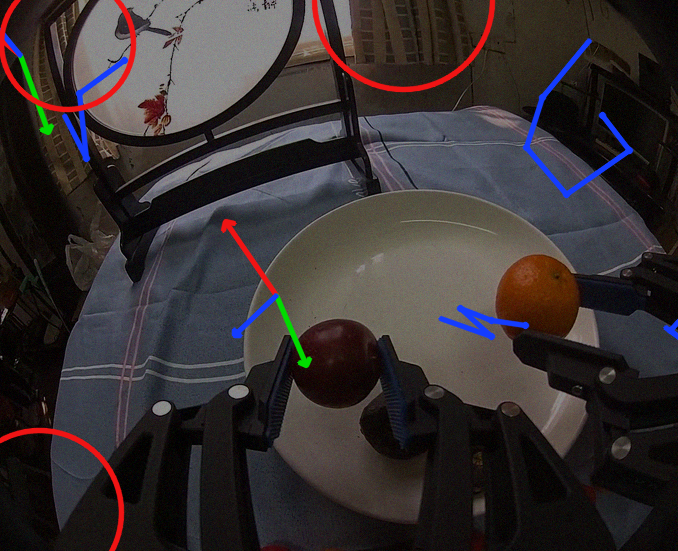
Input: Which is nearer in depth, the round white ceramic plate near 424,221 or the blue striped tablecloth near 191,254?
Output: the round white ceramic plate
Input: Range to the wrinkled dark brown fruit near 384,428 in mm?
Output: 116 mm
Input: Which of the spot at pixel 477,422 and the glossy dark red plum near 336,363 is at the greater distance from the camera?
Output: the glossy dark red plum near 336,363
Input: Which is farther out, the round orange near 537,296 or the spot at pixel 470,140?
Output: the spot at pixel 470,140
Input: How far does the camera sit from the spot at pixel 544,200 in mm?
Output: 245 mm
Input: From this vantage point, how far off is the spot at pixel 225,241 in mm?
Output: 284 mm
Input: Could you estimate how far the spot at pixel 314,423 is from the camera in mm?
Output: 138 mm
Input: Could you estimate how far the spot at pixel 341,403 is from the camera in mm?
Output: 95 mm
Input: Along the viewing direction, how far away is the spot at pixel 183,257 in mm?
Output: 279 mm
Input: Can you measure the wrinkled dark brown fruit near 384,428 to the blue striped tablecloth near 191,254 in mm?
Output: 273 mm
